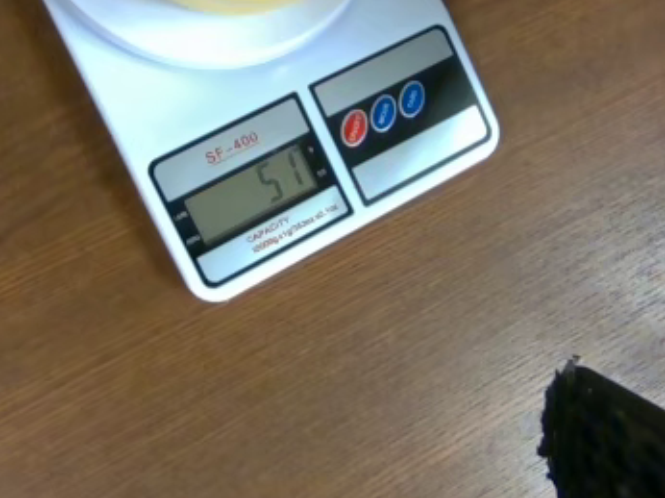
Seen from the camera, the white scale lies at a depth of 10 inches.
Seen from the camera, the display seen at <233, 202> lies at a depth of 10 inches.
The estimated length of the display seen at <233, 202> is 2 inches.
